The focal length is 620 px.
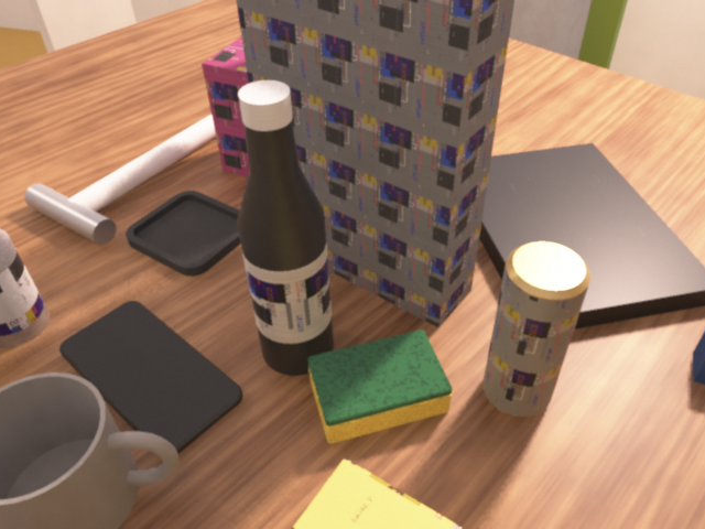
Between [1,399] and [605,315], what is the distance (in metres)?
0.456

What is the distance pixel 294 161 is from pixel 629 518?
320mm

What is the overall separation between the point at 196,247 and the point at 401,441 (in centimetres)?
28.8

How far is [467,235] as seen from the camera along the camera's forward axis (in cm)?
49.2

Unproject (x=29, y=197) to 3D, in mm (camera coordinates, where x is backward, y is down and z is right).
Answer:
(-649, -69, -335)

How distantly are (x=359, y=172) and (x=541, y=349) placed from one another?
191mm

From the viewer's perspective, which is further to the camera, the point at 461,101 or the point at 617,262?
the point at 617,262

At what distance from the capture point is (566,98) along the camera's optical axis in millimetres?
822

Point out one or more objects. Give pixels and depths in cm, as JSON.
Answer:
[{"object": "box", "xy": [594, 228], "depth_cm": 58.8}, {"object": "can", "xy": [533, 326], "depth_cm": 39.2}, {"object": "hammer", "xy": [115, 185], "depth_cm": 66.2}]

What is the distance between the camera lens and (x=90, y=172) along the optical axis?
0.718m

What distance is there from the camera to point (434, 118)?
1.331 feet

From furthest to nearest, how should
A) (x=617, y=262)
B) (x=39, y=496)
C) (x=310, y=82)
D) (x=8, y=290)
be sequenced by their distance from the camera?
(x=617, y=262) > (x=8, y=290) > (x=310, y=82) > (x=39, y=496)

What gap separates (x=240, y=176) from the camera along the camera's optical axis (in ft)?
2.311

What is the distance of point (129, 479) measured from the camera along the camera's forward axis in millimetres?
410

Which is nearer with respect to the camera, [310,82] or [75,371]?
[310,82]

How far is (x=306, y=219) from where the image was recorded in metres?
0.405

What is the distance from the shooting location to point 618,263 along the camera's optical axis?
551 millimetres

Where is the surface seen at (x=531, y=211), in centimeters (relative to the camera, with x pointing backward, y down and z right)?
(-61.0, -5.3, 17.9)
